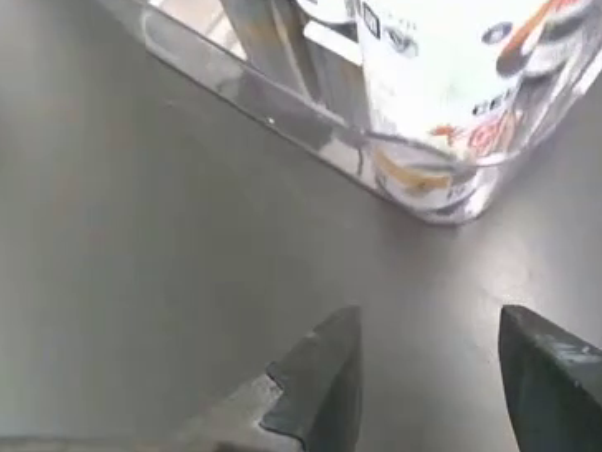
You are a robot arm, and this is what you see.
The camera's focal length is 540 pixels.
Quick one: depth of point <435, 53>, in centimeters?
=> 13.8 centimeters.
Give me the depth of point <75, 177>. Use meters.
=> 0.314 meters.
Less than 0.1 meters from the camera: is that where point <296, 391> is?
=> Yep.
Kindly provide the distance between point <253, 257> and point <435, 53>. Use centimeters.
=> 16.5 centimeters.
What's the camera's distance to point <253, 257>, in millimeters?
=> 280 millimeters.
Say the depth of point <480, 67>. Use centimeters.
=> 14.2 centimeters.
